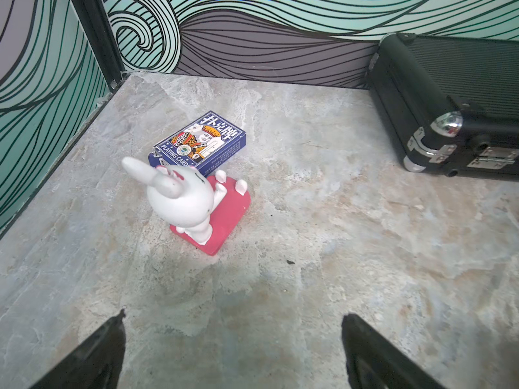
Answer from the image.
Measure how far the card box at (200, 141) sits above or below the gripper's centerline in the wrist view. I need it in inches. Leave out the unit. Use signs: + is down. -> -1.1
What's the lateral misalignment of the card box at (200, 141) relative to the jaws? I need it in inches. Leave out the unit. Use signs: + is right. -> -1.5
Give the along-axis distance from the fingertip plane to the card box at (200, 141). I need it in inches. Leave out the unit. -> 7.5
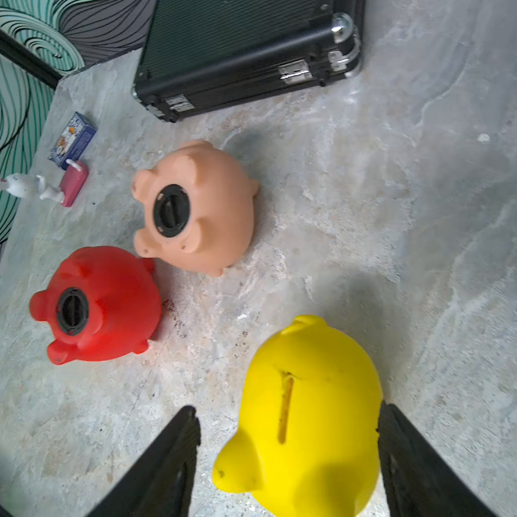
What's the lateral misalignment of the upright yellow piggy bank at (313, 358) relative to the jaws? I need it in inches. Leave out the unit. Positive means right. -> 0.7
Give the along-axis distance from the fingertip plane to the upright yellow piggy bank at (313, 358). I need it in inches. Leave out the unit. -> 2.8
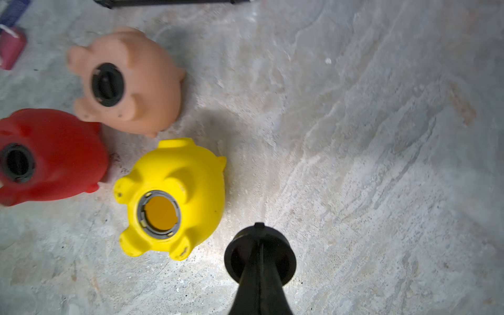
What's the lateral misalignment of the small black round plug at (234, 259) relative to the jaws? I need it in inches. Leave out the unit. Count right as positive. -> -0.5
